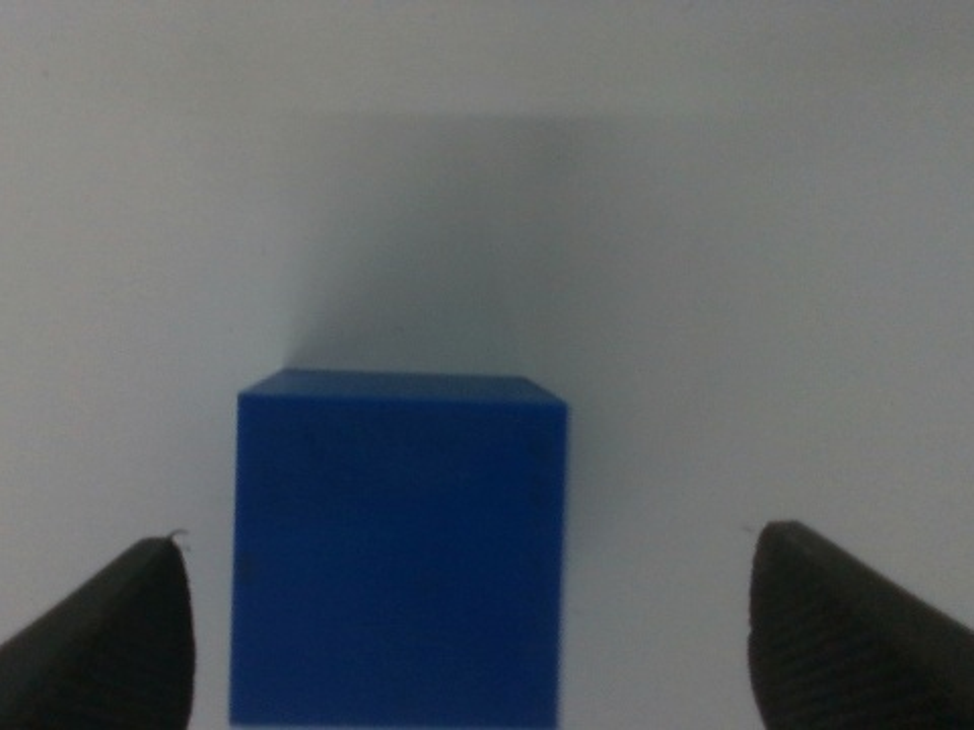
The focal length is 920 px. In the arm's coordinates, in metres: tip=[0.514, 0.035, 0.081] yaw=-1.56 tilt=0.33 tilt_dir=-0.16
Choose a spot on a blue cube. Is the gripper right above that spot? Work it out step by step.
Blue cube: at (400, 548)
Going straight down, the gripper lands at: (460, 536)
Error right in the image ≈ -0.010 m
Error up in the image ≈ -0.001 m
Image right, in the arm's axes = (cos(yaw), sin(yaw)) = (cos(-1.56), sin(-1.56)) = (0.011, -1.000)
Image up, in the arm's axes = (-sin(yaw), cos(yaw)) = (1.000, 0.011)
Move = error right × image right + error up × image up = -0.010 × (0.011, -1.000) + (-0.001) × (1.000, 0.011) = (-0.001, 0.010) m
Target = tip + move = (0.514, 0.035) + (-0.001, 0.010) = (0.513, 0.045) m
Distance to move = √((-0.001)² + 0.010²) = 0.010 m
Lined up (within 0.02 m)? 0.010 < 0.02, so yes
